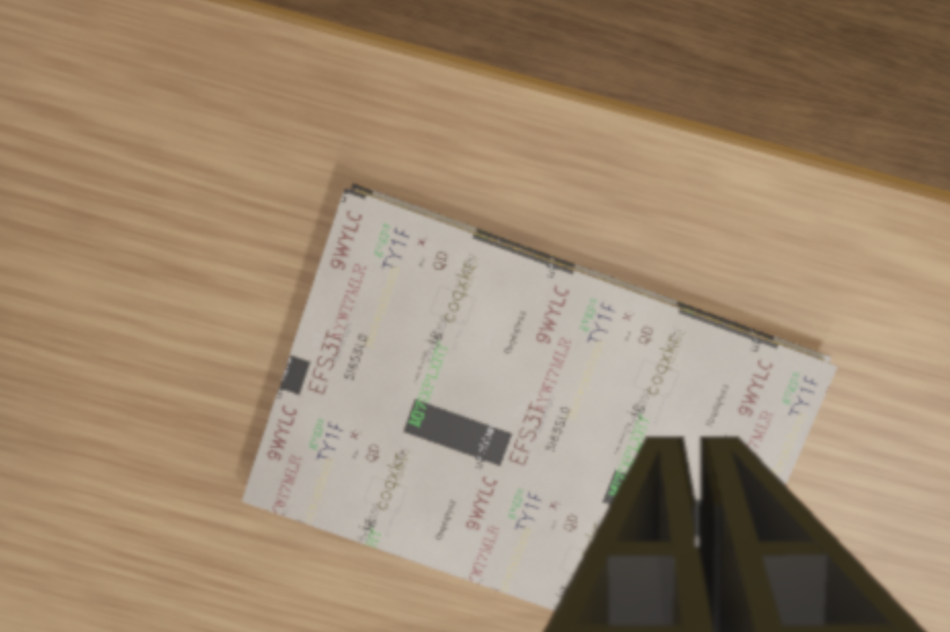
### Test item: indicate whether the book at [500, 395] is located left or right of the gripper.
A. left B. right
A

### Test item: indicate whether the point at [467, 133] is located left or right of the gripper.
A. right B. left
B

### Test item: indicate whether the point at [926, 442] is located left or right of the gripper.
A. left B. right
B

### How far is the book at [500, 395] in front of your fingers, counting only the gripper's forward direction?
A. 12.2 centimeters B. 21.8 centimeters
B

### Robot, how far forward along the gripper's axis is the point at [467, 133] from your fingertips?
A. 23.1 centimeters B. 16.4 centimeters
A

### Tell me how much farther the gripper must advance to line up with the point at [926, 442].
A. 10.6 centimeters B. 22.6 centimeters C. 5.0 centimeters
B

